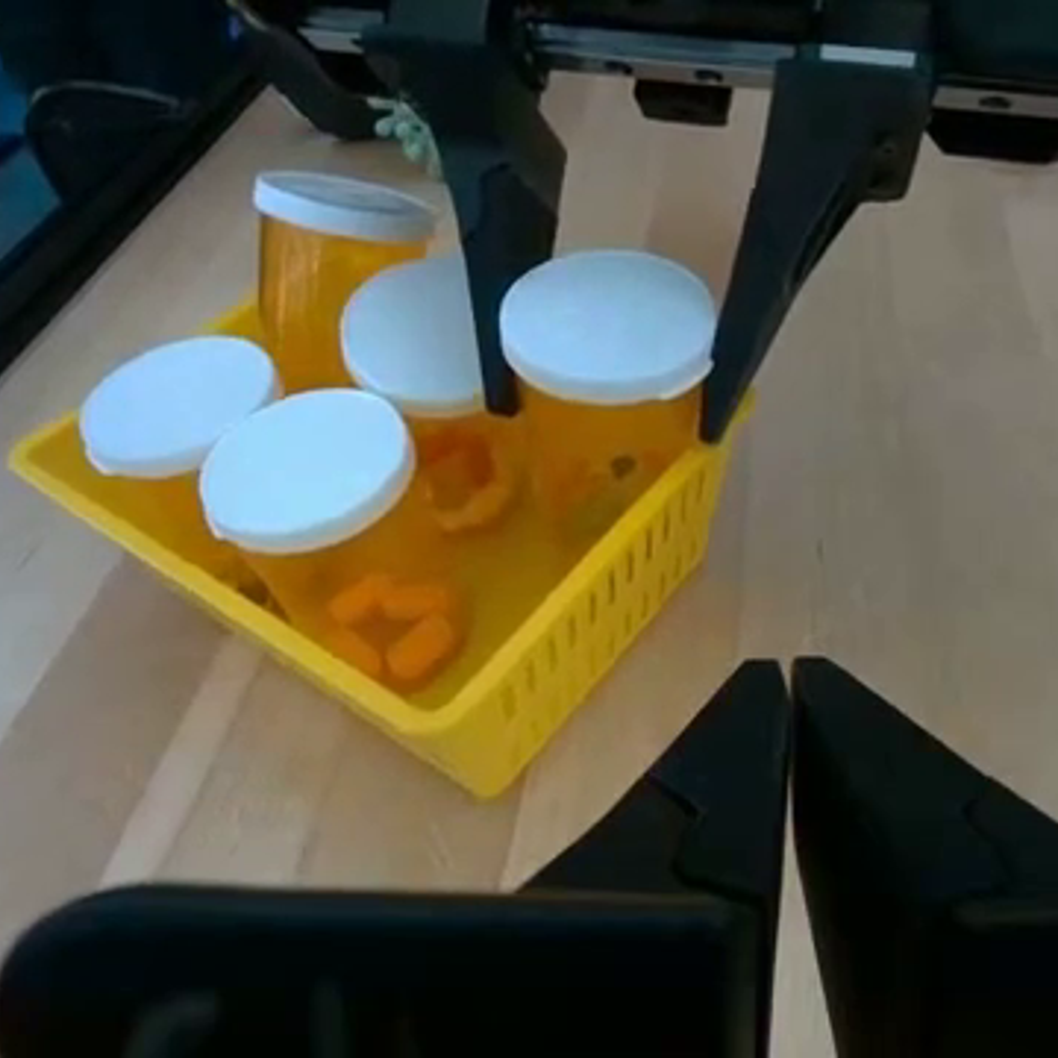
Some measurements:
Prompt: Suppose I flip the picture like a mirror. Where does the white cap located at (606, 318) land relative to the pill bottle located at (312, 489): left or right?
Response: Left

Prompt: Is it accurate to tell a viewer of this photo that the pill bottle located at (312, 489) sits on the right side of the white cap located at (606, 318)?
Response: No

